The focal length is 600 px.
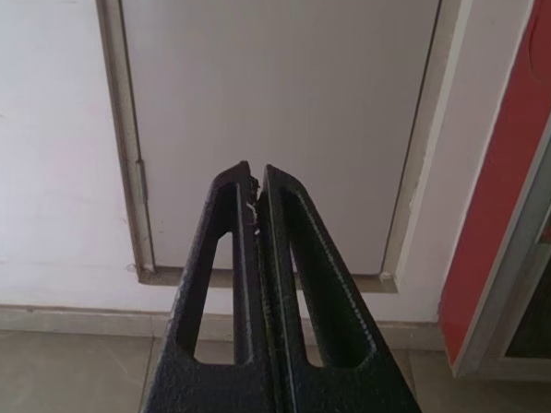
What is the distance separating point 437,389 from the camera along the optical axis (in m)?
1.364

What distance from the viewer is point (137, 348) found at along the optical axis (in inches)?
54.94

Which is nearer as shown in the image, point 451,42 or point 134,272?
point 451,42

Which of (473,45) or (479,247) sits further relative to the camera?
(479,247)

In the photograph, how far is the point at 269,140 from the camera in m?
1.119

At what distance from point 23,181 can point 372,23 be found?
27.88 inches

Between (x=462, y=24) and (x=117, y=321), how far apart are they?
0.954 meters

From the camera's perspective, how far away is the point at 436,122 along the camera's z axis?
3.528ft

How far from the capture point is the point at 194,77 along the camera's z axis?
1037mm

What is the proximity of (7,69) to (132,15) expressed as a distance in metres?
0.238

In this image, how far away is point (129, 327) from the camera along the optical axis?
1.399 metres

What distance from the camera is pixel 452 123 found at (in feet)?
3.481

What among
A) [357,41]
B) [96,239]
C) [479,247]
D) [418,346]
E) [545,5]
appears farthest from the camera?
[418,346]

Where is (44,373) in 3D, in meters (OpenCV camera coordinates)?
(-0.530, 0.385, 1.327)

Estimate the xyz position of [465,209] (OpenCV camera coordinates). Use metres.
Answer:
(0.351, 0.006, 1.177)

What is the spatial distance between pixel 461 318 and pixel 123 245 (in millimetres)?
685

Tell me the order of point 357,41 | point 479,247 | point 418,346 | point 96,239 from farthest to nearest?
point 418,346 > point 96,239 > point 479,247 > point 357,41

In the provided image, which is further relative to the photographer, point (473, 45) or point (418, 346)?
point (418, 346)

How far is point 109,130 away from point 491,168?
665 mm

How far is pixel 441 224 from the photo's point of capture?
47.42 inches

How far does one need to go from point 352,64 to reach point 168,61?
1.010 feet

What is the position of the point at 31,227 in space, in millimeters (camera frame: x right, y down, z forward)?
(-511, 43, 1214)

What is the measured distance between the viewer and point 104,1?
0.942 m
